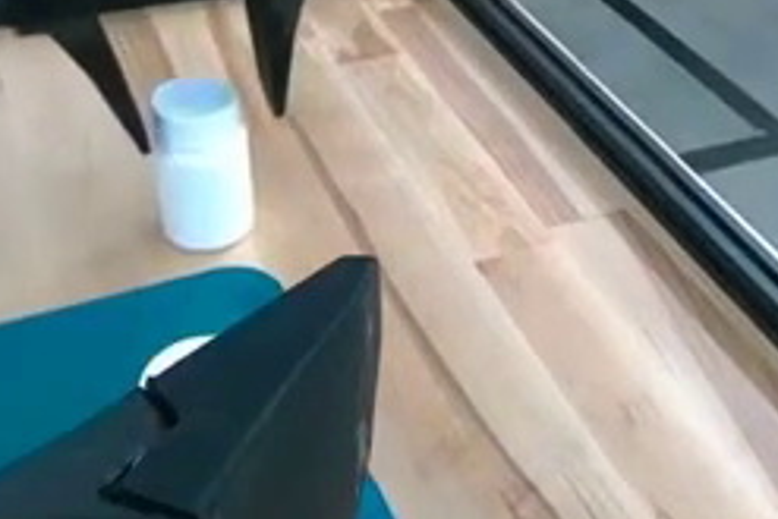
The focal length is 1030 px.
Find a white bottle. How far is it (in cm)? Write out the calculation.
Pixel: (200, 121)
Edges: (159, 167), (247, 161)
Size in the image = √((247 - 159)² + (167 - 161)²) = 88 px
Physical size ≈ 3.6 cm
Distance from the camera = focal length × physical size / size in the image = 1030 × 3.6 / 88 = 42.1 cm
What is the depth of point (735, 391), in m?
0.413
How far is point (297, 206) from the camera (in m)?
0.486
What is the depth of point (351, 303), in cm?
9.1
